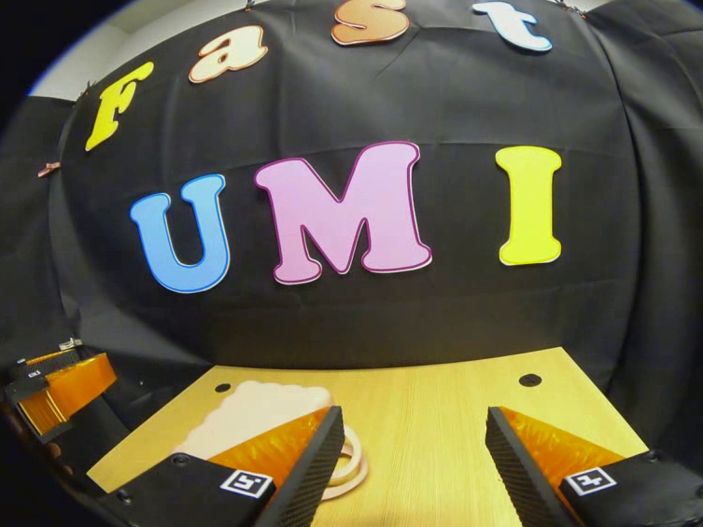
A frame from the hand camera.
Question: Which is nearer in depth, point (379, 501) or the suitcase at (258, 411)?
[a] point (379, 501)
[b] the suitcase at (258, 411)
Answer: a

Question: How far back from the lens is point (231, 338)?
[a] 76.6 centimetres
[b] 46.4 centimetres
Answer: a

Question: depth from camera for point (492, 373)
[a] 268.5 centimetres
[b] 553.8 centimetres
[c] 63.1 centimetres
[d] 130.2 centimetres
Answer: c

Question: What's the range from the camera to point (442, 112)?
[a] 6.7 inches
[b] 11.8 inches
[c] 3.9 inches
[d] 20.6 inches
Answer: d

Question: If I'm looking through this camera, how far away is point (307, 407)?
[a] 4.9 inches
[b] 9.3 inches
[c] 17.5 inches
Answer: c

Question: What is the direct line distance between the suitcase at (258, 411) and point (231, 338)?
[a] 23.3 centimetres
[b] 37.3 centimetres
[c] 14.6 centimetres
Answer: b

